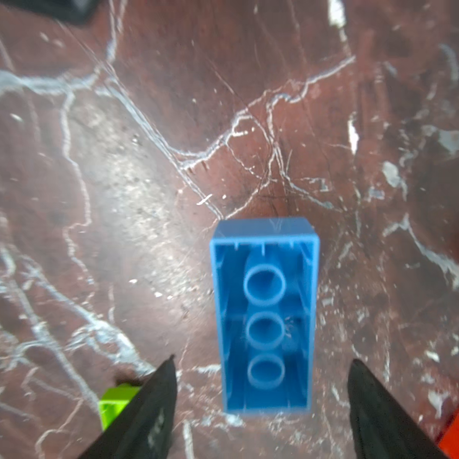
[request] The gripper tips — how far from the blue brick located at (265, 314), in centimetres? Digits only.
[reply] 2.6
